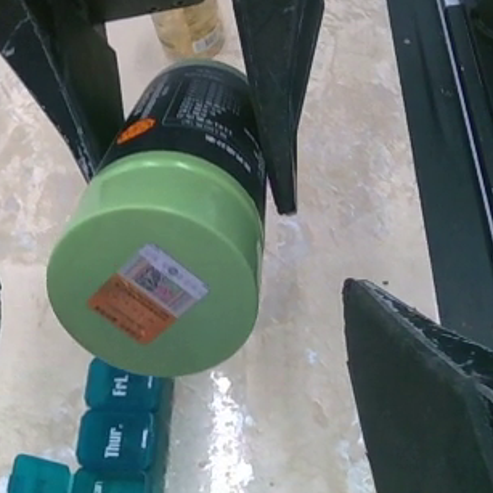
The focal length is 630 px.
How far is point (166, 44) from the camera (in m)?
0.47
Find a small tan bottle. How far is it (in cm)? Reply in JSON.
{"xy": [190, 29], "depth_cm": 45.1}
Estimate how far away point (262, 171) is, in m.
0.18
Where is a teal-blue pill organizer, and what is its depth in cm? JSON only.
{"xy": [111, 439], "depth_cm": 31.7}
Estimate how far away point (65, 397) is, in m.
0.36
